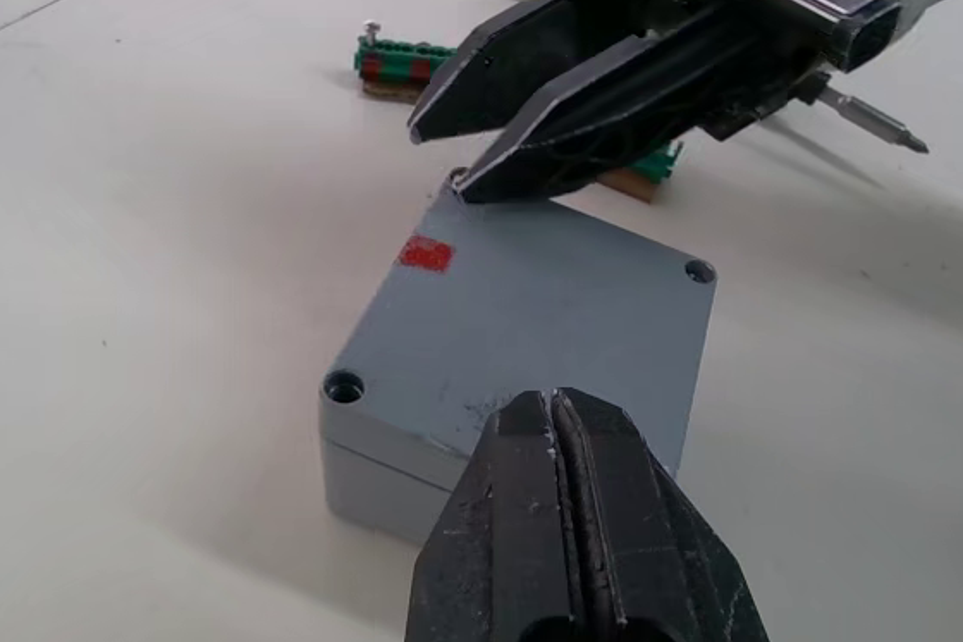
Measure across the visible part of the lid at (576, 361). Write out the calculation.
Physical size ≈ 7.1 cm
Edges: (363, 316), (694, 387)
Size in pixels = √((694 − 363)² + (387 − 316)²) = 339 px
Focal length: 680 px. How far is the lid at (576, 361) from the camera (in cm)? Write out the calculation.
Distance from the camera = focal length × physical size / size in pixels = 680 × 7.1 / 339 = 14.2 cm
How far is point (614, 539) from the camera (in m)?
0.06
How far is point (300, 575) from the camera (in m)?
0.16
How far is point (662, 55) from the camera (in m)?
0.14
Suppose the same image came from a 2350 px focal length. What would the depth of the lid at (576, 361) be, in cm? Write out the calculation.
Distance from the camera = focal length × physical size / size in pixels = 2350 × 7.1 / 339 = 49.2 cm
